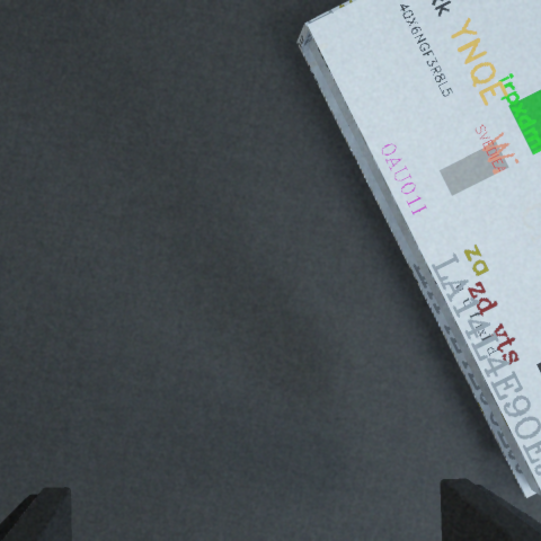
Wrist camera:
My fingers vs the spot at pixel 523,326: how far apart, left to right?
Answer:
6.6 centimeters to the right
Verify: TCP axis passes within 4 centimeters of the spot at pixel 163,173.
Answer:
No
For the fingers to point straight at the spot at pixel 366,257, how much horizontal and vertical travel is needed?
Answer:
3.2 centimeters to the right, then 5.9 centimeters up
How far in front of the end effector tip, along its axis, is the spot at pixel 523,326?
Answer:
1.6 centimeters
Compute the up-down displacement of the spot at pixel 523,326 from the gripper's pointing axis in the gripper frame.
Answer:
4.2 centimeters up
